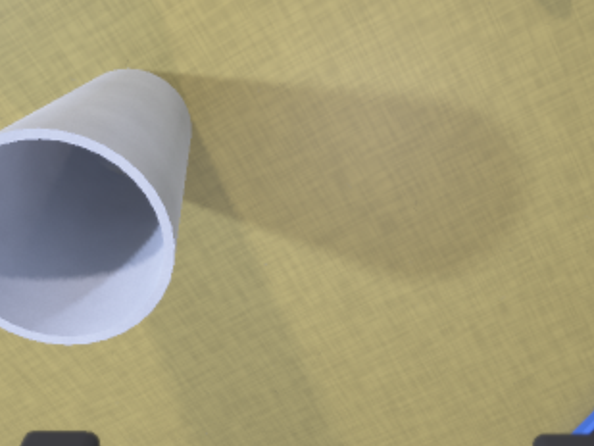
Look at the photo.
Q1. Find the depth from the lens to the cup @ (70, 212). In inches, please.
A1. That's 11.3 in.

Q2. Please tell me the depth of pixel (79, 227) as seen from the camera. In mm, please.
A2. Depth: 284 mm.

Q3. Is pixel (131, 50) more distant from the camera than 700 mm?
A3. No

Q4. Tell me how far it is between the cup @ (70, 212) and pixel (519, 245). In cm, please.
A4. About 19.4 cm.

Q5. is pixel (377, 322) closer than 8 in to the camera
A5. No

